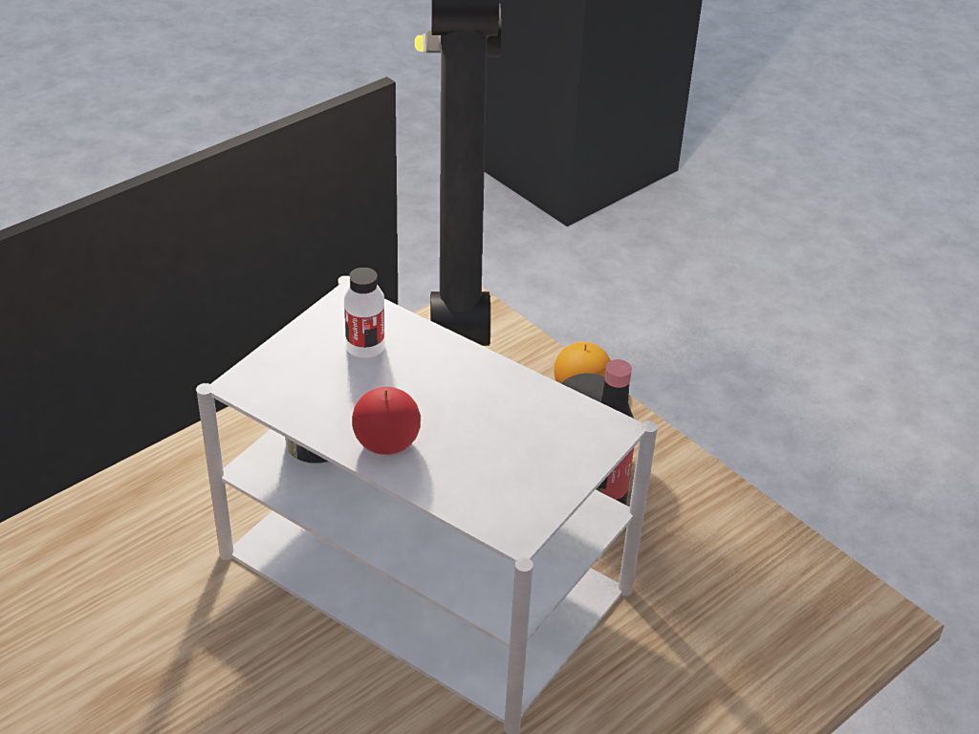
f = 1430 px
Can you see whether the bottle at pixel (364, 314) or the spot at pixel (921, 540) is farther from the camera?
spot at pixel (921, 540)
Any idea how far the spot at pixel (211, 488) is from the spot at pixel (372, 529)? [metres] Roughly is fine. Digits only.
0.2
What's the distance to the spot at pixel (598, 528) from the camera position? [metres] Roughly is fine. Digits only.
1.6
does the spot at pixel (460, 643) sit closer to the lens than the spot at pixel (10, 97) does
Yes.
In this picture, how far from the camera is the spot at pixel (598, 488)? [metres] Roughly is fine. Digits only.
1.7
Depth to the spot at pixel (372, 529), please. [metres] Roughly is fine. Digits only.
1.6
The bottle at pixel (364, 314) is how far from the spot at pixel (598, 488)? [metres] Roughly is fine. Digits only.
0.4
